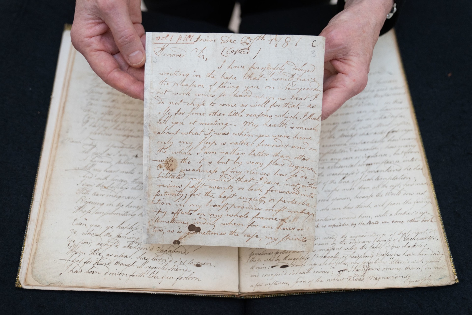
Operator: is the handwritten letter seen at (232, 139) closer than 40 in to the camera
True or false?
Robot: true
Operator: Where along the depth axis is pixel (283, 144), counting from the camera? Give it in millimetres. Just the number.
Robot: 387
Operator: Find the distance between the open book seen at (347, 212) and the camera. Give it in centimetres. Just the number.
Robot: 43.7
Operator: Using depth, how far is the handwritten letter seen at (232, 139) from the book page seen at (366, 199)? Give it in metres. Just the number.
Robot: 0.157
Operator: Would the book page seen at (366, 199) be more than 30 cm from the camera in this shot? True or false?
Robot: true
